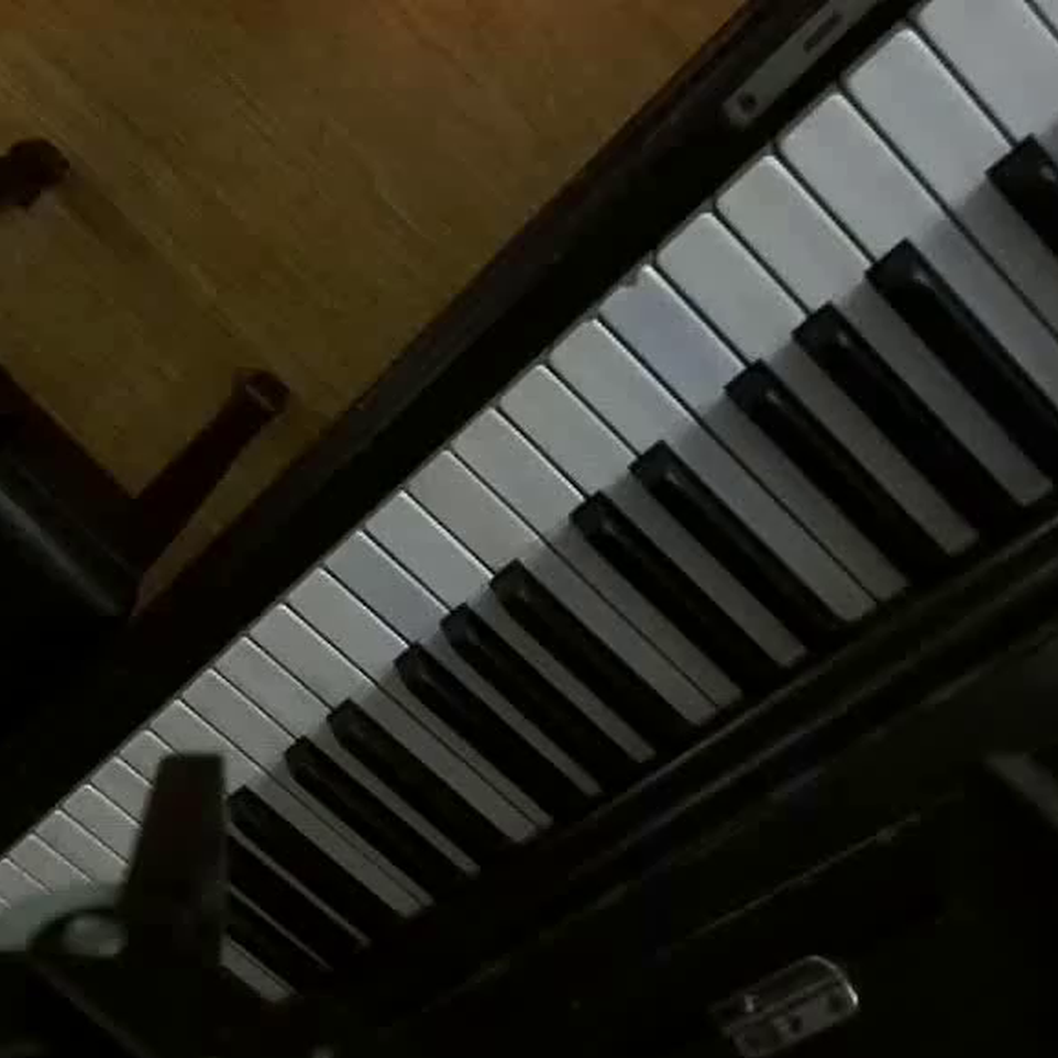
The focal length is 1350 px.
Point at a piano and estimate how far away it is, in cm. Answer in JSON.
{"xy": [1007, 263], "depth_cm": 40.3}
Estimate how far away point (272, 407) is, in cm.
128.5
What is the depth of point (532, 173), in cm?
115.8
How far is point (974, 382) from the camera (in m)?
0.423
